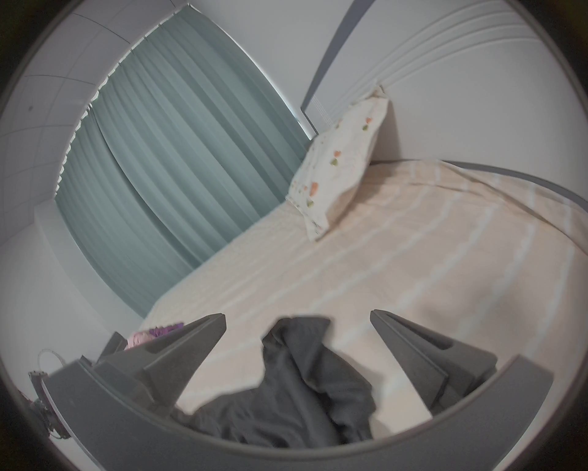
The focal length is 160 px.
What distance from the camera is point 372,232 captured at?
0.304m

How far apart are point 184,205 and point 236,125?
83.8 cm

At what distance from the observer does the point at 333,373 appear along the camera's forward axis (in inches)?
5.09

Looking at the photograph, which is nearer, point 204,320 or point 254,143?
point 204,320

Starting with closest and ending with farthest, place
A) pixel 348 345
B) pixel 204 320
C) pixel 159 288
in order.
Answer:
pixel 204 320, pixel 348 345, pixel 159 288

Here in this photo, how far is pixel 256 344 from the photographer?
245mm

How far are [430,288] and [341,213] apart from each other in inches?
11.63

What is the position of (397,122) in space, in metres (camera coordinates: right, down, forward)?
(0.282, -0.303, 0.323)

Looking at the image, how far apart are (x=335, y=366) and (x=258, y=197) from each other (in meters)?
1.351

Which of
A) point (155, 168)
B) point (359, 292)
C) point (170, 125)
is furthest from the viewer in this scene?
point (155, 168)

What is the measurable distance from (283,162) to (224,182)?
21.08 inches

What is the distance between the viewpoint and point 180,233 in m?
1.363

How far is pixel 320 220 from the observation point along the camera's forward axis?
41.1 cm

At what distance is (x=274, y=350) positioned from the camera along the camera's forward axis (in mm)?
194

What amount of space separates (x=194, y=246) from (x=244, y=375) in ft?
5.045

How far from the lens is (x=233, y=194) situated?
51.32 inches

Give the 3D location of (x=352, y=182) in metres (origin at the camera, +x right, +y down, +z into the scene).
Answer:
(0.145, -0.128, 0.364)

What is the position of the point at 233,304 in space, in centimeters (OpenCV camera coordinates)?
(-16.5, 19.0, 39.9)

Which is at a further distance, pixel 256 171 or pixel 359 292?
pixel 256 171

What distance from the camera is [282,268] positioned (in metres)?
0.403

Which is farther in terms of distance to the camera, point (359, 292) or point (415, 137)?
point (415, 137)

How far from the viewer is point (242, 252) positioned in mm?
725

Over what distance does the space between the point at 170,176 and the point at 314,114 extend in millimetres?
1288
